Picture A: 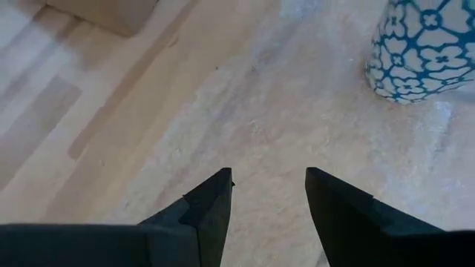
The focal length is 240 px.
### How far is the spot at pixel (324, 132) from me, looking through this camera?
19.6 cm

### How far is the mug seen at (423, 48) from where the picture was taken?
14.1 cm

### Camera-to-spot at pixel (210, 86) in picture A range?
21.9 cm

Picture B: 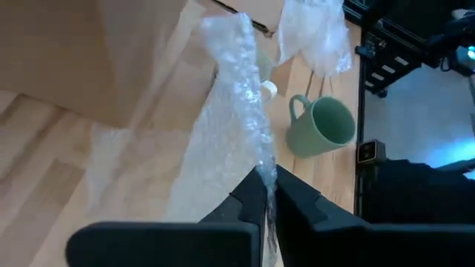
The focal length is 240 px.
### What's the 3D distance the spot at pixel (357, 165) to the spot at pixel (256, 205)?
48.6 cm

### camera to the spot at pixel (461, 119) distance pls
214.3 cm

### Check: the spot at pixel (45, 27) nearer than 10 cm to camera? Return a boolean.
false

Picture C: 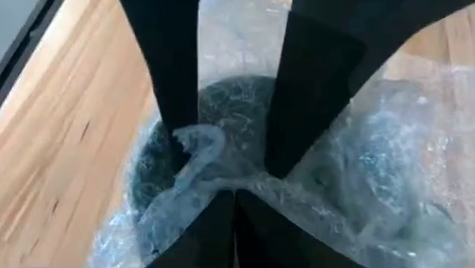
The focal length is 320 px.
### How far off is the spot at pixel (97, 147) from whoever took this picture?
20.3 cm

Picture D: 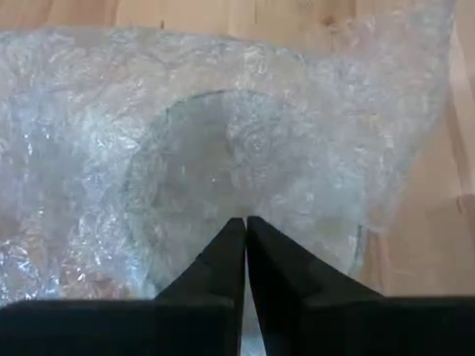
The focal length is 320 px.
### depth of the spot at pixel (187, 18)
25.8 cm

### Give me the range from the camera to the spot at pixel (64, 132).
17.4 cm

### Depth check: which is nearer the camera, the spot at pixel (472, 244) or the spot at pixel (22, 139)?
the spot at pixel (22, 139)

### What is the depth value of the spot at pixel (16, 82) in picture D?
17.5 cm

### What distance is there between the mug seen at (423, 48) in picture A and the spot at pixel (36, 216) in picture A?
30.6 cm

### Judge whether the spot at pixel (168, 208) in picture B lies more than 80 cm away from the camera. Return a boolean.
false

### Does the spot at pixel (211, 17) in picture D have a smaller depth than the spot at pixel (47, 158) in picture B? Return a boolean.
true

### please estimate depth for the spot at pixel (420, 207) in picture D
27.3 cm

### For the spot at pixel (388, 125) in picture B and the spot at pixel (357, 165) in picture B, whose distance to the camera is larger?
the spot at pixel (388, 125) in picture B

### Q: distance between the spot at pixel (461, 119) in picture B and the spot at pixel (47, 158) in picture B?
290.7 cm

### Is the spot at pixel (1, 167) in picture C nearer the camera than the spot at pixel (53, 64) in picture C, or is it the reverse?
the spot at pixel (1, 167) in picture C

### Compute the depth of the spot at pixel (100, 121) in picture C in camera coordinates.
21.2 cm

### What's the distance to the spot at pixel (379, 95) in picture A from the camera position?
20.2 cm

